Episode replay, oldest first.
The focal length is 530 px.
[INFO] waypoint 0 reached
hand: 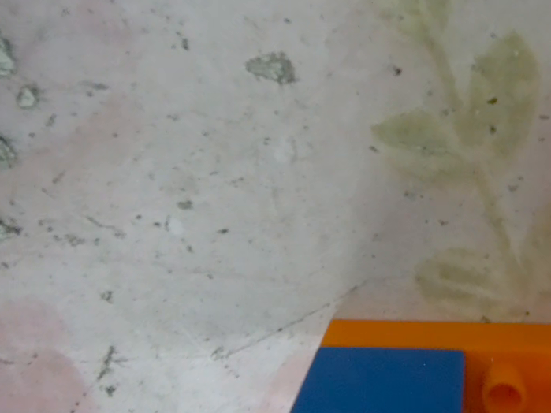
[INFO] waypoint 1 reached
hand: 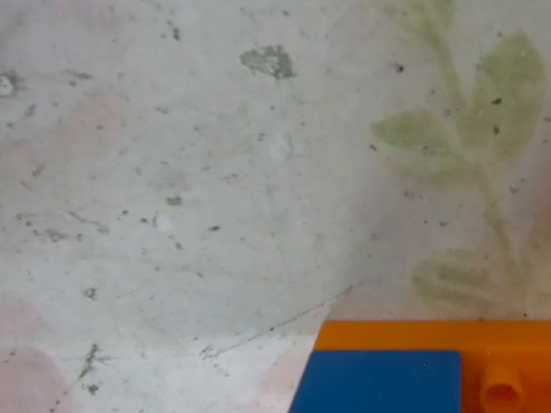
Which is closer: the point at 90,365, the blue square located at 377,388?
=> blue square located at 377,388
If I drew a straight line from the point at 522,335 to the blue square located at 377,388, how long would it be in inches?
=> 1.3
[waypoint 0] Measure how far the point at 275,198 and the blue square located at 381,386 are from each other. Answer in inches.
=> 1.7
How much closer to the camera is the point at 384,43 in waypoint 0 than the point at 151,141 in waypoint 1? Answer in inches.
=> 0.8
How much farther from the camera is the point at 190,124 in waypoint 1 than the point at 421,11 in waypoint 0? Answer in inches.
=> 0.8
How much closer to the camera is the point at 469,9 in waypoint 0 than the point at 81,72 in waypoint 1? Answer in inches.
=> 1.1
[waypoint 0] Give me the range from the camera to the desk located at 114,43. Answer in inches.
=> 4.8
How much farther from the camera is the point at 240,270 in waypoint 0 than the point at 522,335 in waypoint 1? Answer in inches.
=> 1.0
